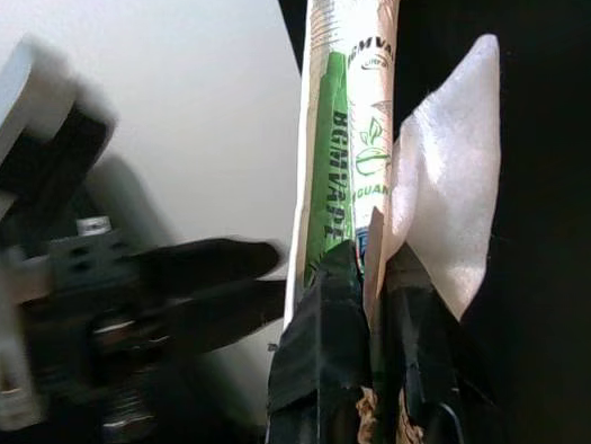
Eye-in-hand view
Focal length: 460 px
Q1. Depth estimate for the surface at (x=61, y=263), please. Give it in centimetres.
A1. 16.0 cm

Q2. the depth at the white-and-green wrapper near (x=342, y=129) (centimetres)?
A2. 12.7 cm

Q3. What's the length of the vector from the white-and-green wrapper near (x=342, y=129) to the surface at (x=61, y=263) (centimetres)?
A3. 10.6 cm

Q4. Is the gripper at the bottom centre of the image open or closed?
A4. Closed, or nearly so

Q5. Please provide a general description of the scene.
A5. Black gripper fingers at the bottom centre are positioned around printed white-and-green material and a soft-looking white piece. A blurred mechanical device with dark fingers appears on the left. The background is pale grey on the left and very dark on the right.

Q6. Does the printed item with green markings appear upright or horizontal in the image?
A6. Upright

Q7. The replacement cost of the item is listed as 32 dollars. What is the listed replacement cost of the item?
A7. 32 dollars

